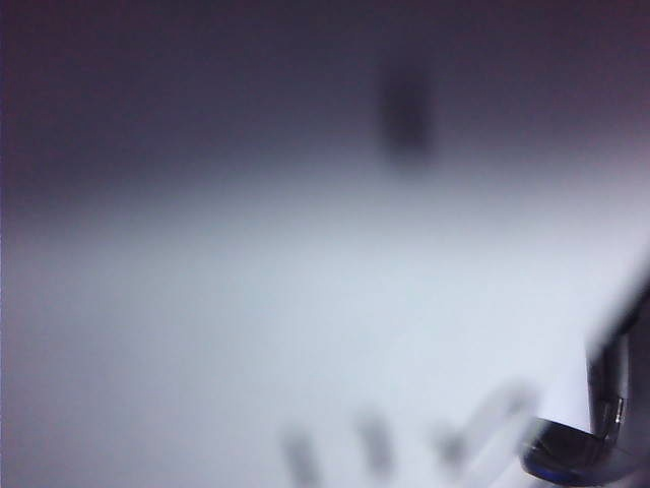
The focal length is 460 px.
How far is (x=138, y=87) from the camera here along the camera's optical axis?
49mm

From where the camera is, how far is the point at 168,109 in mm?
51

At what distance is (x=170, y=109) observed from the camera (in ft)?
0.17

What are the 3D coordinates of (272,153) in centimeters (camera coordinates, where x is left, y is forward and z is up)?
(0.7, 5.8, 1.1)

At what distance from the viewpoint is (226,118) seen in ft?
0.18

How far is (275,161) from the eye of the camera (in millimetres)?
59

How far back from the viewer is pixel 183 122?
0.05m

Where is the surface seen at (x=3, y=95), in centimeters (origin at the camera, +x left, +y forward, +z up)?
(3.0, 4.3, 1.4)

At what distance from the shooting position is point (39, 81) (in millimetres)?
45

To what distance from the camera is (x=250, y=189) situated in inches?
2.33

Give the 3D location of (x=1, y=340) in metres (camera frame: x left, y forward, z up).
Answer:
(0.038, 0.053, -0.011)

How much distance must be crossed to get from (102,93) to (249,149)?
0.02 meters

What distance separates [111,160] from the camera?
0.05 meters
